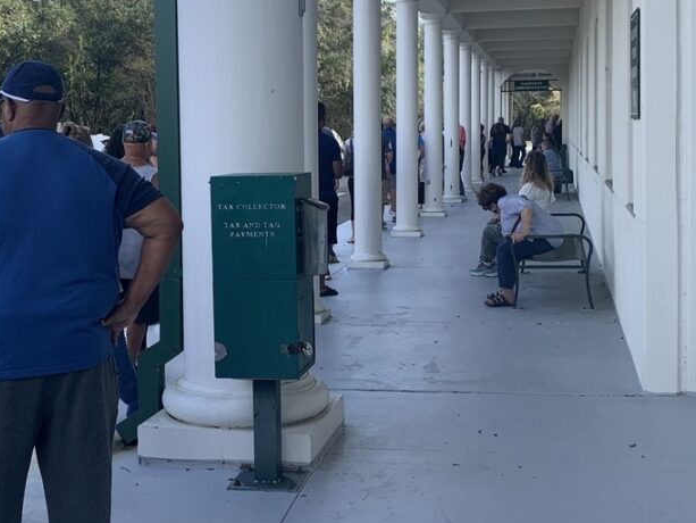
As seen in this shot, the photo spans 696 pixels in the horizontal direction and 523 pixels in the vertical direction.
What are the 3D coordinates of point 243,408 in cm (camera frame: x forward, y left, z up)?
(586, 50, -71)

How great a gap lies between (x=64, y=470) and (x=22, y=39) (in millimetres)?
36282

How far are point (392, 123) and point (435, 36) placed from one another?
6.85 feet

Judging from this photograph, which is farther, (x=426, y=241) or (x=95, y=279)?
(x=426, y=241)

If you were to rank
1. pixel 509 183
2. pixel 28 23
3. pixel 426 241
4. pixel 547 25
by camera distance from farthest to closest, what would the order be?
pixel 28 23 > pixel 509 183 > pixel 547 25 > pixel 426 241

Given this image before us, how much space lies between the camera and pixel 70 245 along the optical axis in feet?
11.8

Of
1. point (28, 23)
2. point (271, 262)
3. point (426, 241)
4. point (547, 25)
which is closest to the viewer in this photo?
point (271, 262)

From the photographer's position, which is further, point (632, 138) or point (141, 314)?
point (632, 138)

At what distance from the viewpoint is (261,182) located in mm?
5255

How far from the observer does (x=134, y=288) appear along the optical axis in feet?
12.5

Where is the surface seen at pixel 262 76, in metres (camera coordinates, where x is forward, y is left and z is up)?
(5.81, 0.40, 0.87)

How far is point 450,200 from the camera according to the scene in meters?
23.7

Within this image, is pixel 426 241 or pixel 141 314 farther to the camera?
pixel 426 241

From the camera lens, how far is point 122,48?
134 ft

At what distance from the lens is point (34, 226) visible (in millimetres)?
3539

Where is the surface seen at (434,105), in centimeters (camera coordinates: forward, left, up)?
(1974, -137, 250)

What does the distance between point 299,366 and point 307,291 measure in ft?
1.29

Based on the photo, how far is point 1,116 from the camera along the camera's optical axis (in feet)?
12.5

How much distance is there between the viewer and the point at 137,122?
24.0 feet

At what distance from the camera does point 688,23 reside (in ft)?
22.4

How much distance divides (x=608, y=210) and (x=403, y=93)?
5.95 metres

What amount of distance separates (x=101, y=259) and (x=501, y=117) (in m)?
39.1

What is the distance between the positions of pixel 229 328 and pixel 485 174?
1103 inches
